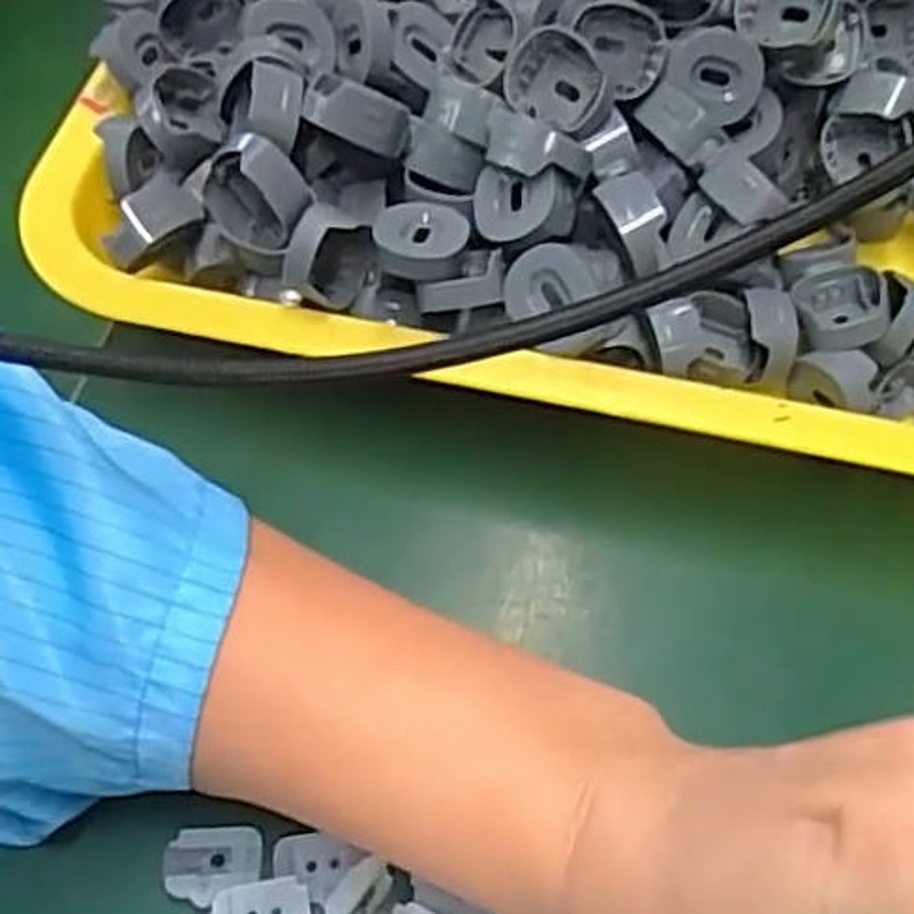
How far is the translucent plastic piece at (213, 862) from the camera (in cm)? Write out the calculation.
Opposite edges: (162, 867), (262, 867)
Actual size: about 2.3 cm
Apparent size = 262 - 162 = 100 px
Focal length: about 1080 px
Depth = focal length * actual size / apparent size = 1080 * 2.3 / 100 = 24.8 cm
